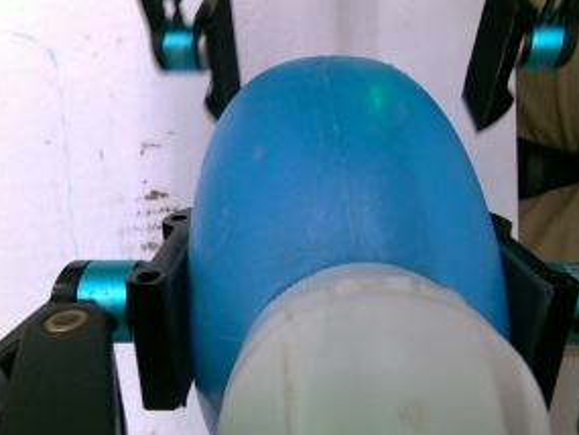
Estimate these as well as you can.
What's the distance from my viewpoint to pixel x=435, y=204? Tell me briefly. 84 millimetres.
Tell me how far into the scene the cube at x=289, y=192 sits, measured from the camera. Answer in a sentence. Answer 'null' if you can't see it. null
Is pixel x=267, y=181 at a shallower depth than pixel x=330, y=381? (yes/no) No.
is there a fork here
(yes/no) No.
